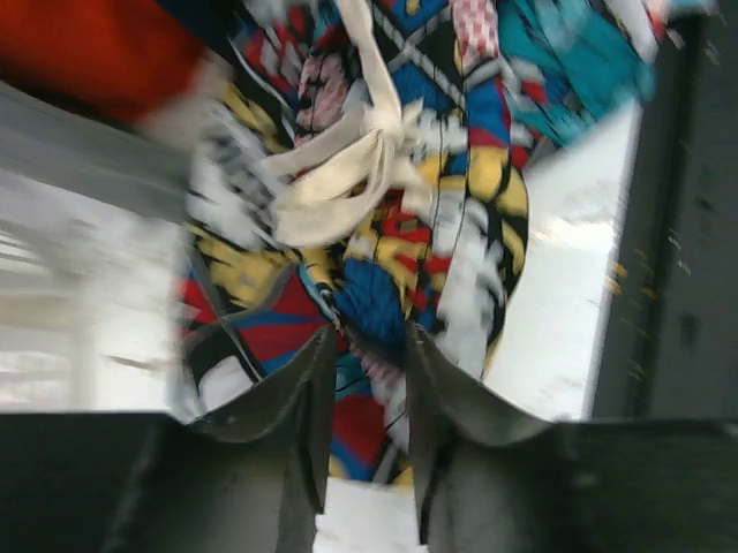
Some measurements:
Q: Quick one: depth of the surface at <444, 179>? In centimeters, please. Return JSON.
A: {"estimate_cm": 18.5}
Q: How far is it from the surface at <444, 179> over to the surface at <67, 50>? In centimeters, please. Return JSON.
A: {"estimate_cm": 24.4}
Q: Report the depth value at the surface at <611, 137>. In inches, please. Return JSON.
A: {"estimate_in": 11.1}
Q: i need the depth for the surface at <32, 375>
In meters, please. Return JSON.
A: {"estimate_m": 0.333}
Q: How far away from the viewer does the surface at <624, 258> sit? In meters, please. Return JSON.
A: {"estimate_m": 0.275}
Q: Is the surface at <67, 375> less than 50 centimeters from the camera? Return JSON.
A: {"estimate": true}
